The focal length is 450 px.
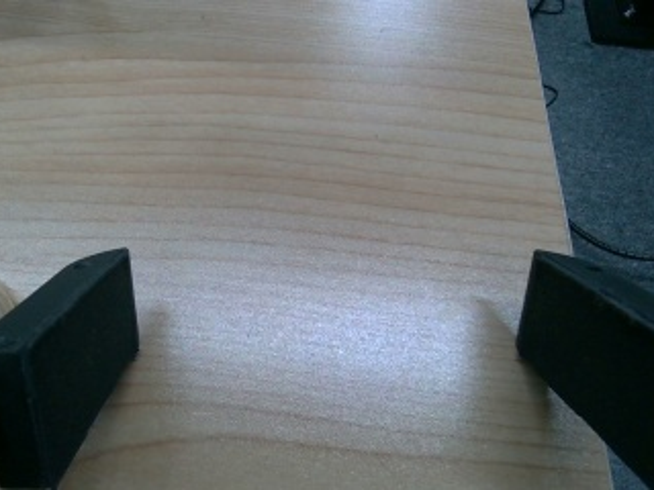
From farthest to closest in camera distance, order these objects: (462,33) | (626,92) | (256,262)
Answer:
(626,92)
(462,33)
(256,262)

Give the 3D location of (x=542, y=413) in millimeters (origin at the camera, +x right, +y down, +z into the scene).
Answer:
(45, 36, 98)

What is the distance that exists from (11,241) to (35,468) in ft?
0.232

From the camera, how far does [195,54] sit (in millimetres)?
142

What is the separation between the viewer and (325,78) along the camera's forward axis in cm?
14.0

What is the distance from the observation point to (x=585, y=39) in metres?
1.142

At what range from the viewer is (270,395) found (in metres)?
0.094

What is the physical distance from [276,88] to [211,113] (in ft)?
0.072

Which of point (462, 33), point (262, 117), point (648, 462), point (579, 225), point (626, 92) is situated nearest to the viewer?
point (648, 462)

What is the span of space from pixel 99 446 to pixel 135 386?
13mm

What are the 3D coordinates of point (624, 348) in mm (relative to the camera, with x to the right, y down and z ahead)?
(43, 15, 68)

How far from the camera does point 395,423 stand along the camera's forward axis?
0.094 m

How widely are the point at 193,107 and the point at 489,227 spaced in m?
0.091

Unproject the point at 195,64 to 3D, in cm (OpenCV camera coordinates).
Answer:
(-4.3, -5.8, 14.0)

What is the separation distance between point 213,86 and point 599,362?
0.395ft

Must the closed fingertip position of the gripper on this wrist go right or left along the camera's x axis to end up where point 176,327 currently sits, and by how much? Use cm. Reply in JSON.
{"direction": "left", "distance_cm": 3.3}

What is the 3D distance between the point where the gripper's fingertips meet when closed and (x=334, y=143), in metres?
0.039

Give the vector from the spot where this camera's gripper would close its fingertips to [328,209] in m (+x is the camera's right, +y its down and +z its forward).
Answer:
(0.001, -0.016, 0.005)

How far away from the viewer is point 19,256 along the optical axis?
10.4 cm

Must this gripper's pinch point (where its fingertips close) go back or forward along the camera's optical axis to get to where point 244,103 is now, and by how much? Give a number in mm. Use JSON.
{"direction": "forward", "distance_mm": 20}

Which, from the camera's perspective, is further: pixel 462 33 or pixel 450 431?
pixel 462 33

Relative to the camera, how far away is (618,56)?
1121mm

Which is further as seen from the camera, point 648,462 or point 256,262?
point 256,262

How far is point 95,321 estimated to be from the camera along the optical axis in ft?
0.227

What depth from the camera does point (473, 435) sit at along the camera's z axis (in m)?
0.094

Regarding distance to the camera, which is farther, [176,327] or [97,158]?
[97,158]
